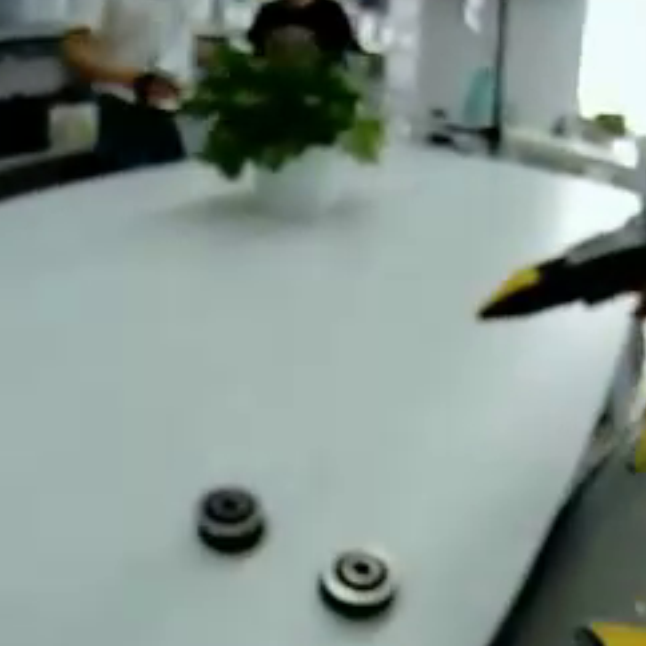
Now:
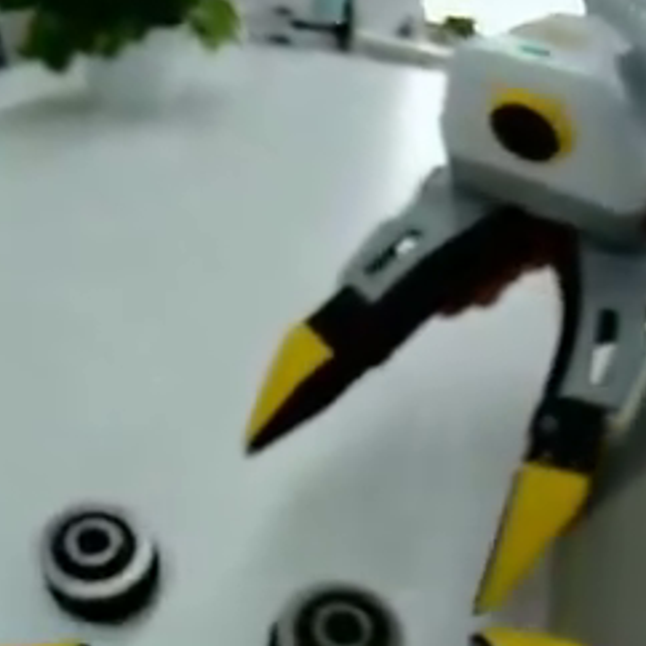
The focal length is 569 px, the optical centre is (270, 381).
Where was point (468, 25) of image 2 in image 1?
[618, 122]
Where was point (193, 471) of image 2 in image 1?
[300, 481]
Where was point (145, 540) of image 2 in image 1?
[259, 506]
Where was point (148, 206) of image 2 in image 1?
[298, 304]
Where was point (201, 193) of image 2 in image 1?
[340, 296]
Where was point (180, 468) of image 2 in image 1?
[292, 479]
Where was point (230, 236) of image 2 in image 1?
[357, 332]
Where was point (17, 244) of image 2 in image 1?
[197, 322]
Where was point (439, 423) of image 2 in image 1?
[475, 473]
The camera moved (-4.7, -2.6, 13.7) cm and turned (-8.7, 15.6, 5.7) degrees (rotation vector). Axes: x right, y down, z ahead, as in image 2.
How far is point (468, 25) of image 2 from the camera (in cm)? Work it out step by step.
In image 1: (618, 122)
Lens distortion: too large to triangulate
Depth: about 345.7 cm
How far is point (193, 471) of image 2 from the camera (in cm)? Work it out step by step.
In image 1: (300, 481)
Lens distortion: small
With the camera's turn undone = (300, 481) rotated by (8.7, -15.6, -5.7) degrees = (149, 399)
Disparity in y = 399 - 471 = -72 px
Pixels from centre = 399 - 381 = 18 px
Depth = (focal length * move down - pixels from centre * move ahead) / disparity = (569 * (-2.6) - 18 * 13.7) / (-72) = (-1479.4 - 246.6) / (-72) = -1726 / (-72) = 24.0 cm
